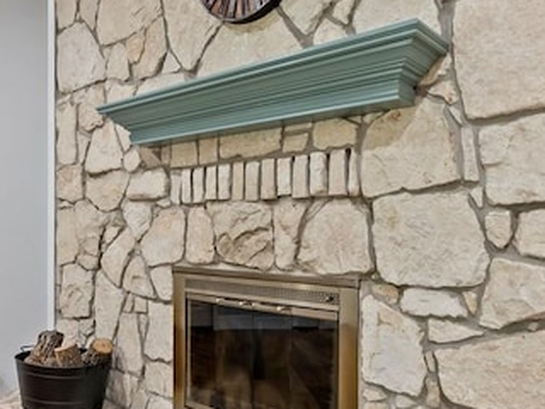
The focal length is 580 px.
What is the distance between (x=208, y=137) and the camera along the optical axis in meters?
2.14

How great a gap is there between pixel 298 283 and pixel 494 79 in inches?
32.5

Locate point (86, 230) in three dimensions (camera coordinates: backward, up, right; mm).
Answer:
(-2688, -123, -855)

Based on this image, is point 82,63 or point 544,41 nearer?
point 544,41

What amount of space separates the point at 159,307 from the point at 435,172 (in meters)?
1.29

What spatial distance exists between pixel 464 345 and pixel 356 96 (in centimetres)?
71

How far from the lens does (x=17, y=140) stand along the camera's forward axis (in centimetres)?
294

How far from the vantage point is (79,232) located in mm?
2727

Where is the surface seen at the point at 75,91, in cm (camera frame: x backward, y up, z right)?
(-280, 54, -93)

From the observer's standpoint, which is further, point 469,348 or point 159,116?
point 159,116

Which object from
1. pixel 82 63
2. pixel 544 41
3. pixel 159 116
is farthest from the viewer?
pixel 82 63

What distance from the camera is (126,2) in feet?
8.33

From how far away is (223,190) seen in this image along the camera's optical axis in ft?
6.76

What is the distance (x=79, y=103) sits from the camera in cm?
278

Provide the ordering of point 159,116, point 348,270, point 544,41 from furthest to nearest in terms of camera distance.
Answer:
point 159,116
point 348,270
point 544,41

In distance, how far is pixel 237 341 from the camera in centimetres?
209

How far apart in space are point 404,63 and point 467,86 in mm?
168

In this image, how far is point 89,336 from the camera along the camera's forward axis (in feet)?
8.71

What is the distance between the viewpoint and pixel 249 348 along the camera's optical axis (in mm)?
2051

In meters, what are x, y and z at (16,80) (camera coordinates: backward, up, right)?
(-2.94, 0.61, -1.28)

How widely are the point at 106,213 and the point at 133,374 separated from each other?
2.31 feet

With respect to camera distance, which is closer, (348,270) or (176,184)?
(348,270)

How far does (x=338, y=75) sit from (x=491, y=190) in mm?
508
